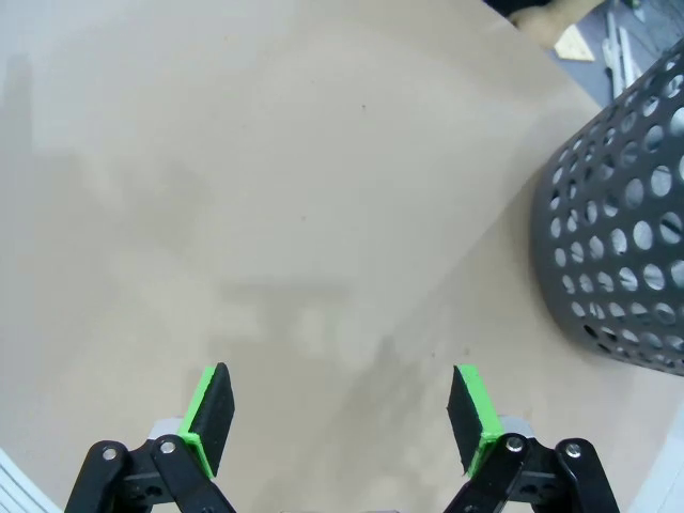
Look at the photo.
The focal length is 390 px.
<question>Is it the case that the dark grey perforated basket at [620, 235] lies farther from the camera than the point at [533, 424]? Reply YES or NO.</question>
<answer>NO</answer>
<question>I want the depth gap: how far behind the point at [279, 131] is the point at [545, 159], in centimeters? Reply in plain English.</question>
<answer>The depth offset of the point at [545, 159] relative to the point at [279, 131] is 4 cm.</answer>
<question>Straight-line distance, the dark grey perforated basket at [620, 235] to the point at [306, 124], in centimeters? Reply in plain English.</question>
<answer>The Euclidean distance from the dark grey perforated basket at [620, 235] to the point at [306, 124] measures 22 cm.</answer>
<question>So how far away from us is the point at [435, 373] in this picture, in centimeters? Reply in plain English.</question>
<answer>The distance between the lens and the point at [435, 373] is 26 cm.</answer>
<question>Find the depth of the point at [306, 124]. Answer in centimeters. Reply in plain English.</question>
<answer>The scene depth at the point at [306, 124] is 27 cm.</answer>
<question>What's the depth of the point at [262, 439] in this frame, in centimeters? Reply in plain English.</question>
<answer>The distance from the camera to the point at [262, 439] is 24 cm.</answer>
